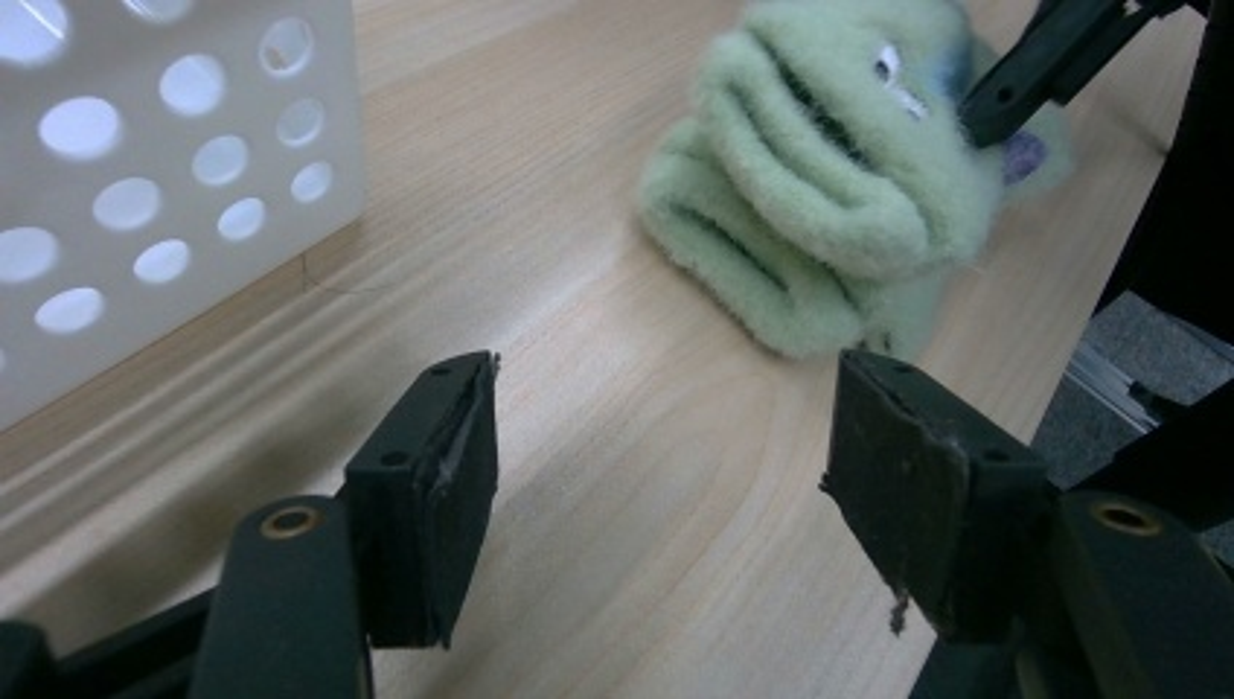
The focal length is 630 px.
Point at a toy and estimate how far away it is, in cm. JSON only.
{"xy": [816, 161], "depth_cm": 13.7}
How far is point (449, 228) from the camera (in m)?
0.15
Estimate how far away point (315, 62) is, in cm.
10.4
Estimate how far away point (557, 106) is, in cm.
18.4
